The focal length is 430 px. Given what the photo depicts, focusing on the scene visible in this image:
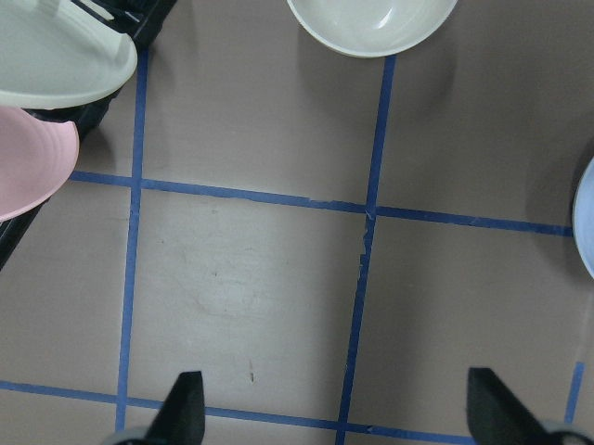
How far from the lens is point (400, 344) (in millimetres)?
454

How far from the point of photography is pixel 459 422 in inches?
18.31

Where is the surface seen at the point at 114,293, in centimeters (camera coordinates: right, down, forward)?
(-19.4, 7.3, 45.3)

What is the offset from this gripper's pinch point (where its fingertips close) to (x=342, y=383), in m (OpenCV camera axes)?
(0.034, 0.113, 0.301)

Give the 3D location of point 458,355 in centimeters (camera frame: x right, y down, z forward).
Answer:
(16.8, 13.9, 45.5)

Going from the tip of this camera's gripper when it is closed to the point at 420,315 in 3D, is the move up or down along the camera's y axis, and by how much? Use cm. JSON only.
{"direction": "down", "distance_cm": 3.8}

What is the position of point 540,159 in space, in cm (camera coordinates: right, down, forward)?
(23.9, -6.4, 42.5)

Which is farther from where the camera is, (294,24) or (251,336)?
(251,336)

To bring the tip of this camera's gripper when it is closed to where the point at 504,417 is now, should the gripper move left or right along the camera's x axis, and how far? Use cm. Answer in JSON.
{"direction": "right", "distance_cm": 4.4}

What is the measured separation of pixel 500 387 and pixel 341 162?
0.322m

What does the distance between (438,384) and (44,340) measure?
0.426 meters

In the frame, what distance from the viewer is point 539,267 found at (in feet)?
1.446

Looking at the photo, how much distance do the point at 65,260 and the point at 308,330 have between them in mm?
265

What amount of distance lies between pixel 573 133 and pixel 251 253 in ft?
1.116

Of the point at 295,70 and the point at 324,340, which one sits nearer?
the point at 295,70

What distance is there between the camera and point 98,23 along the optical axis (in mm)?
389

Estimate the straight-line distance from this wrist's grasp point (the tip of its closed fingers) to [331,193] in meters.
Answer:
0.289

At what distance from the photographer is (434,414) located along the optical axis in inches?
18.28

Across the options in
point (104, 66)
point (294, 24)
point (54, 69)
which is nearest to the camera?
point (54, 69)

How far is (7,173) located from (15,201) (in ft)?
0.151

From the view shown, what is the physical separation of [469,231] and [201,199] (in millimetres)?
273

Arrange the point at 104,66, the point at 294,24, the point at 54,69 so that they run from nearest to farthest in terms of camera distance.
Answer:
the point at 54,69
the point at 104,66
the point at 294,24

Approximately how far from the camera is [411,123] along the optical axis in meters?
0.423

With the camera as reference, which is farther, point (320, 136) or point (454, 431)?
point (454, 431)

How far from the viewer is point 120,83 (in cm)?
34.7

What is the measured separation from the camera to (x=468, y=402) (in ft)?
0.475

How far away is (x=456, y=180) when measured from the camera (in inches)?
16.91
